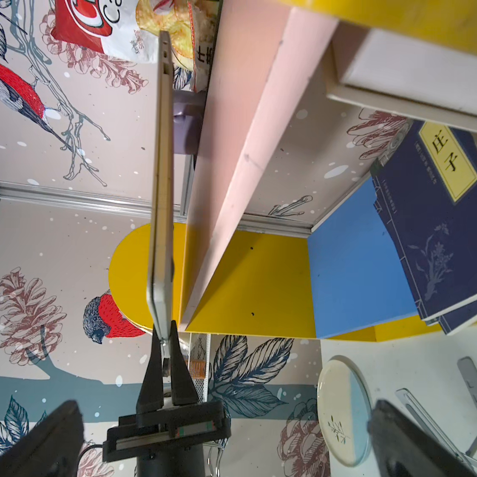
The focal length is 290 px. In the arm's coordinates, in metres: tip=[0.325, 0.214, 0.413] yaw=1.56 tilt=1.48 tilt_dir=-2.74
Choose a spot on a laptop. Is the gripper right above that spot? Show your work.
Laptop: at (161, 198)
Spot straight below the gripper: right of the image
Error right in the image ≈ -0.009 m
Error up in the image ≈ 0.103 m
Image right, in the arm's axes = (cos(yaw), sin(yaw)) = (cos(1.56), sin(1.56)) = (0.011, 1.000)
Image up, in the arm's axes = (-sin(yaw), cos(yaw)) = (-1.000, 0.011)
Move = error right × image right + error up × image up = -0.009 × (0.011, 1.000) + 0.103 × (-1.000, 0.011) = (-0.103, -0.008) m
Goal = tip + move = (0.325, 0.214) + (-0.103, -0.008) = (0.222, 0.206) m
Length of the move = √((-0.103)² + (-0.008)²) = 0.103 m
Lined up (within 0.02 m)? 0.103 ≥ 0.02, so no
